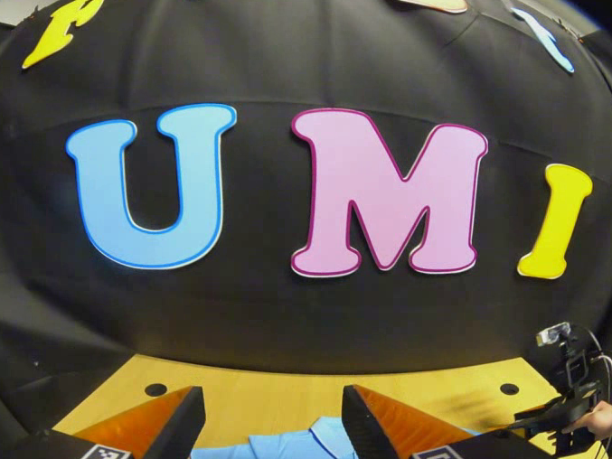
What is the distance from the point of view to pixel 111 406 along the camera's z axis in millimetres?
387

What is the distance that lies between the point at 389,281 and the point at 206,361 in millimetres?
463

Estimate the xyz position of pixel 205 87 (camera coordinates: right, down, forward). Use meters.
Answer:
(-0.157, -0.275, 0.409)

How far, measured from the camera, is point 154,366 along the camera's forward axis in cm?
57.1

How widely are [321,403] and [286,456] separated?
0.588 ft

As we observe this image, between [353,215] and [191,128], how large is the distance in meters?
0.303

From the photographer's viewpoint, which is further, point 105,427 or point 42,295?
point 42,295

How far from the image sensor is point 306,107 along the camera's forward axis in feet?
1.376

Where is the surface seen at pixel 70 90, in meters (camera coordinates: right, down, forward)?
(-0.465, -0.353, 0.381)

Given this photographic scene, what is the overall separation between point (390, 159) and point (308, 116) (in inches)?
5.73

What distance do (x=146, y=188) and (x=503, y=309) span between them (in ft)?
2.484

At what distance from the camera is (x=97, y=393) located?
413 millimetres

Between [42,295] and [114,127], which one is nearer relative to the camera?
[114,127]

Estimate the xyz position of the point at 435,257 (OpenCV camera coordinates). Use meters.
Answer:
(0.228, 0.049, 0.470)

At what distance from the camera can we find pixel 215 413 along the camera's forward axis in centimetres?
44.0

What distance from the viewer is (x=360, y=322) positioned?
51.7 cm

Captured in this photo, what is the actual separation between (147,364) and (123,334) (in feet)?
0.372

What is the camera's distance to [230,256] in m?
0.470

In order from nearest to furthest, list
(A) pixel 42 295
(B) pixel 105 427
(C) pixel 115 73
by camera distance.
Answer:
(B) pixel 105 427
(C) pixel 115 73
(A) pixel 42 295

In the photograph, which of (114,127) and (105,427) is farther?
(114,127)

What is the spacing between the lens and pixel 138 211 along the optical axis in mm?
441

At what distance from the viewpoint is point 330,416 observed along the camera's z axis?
1.491 feet

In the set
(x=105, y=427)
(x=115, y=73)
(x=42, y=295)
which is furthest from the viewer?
(x=42, y=295)
